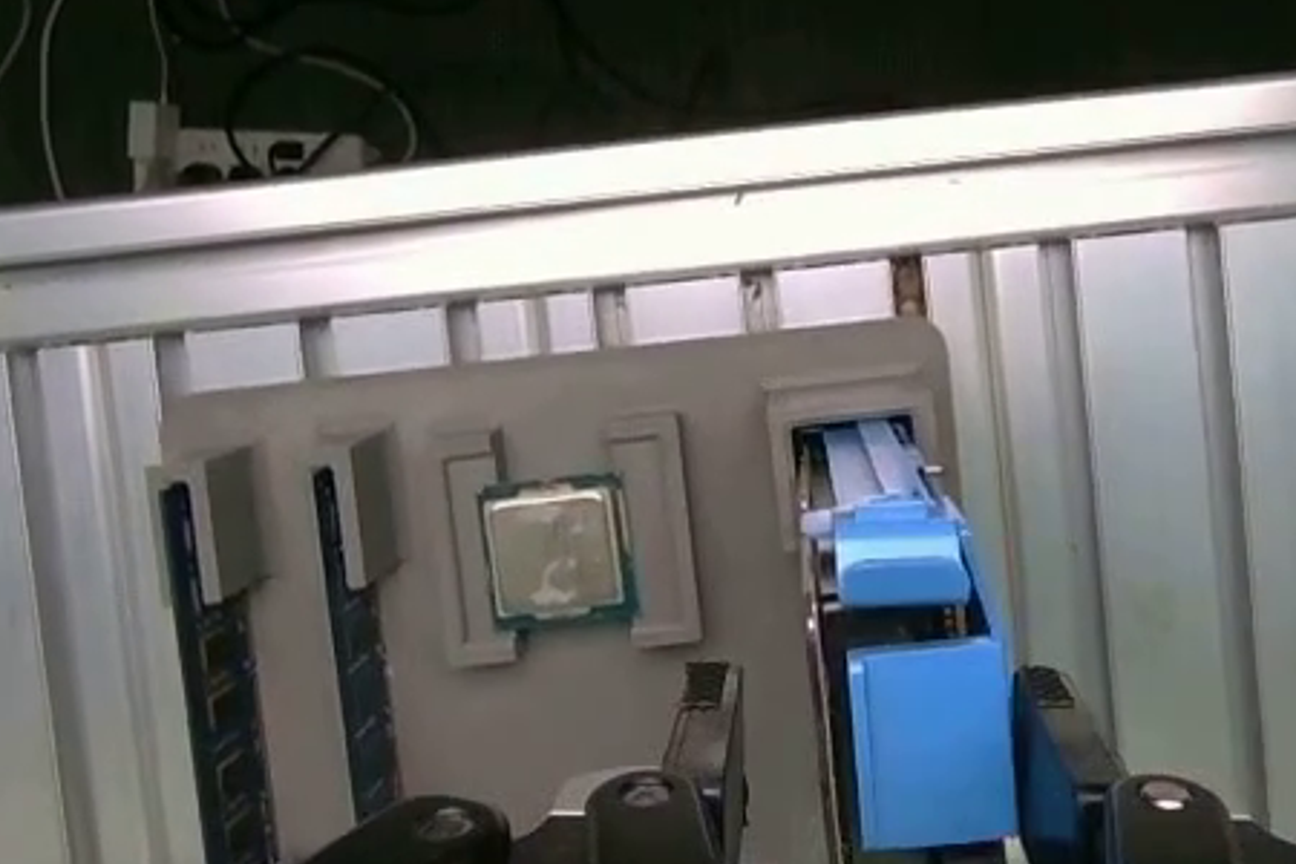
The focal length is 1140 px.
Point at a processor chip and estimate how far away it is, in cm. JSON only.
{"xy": [554, 551], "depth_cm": 28.7}
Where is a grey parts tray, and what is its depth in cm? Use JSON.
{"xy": [753, 390], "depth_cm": 29.7}
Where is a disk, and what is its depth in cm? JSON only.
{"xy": [894, 577], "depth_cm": 15.7}
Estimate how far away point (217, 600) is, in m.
0.275
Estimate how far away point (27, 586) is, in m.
0.305
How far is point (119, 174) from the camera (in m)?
1.136
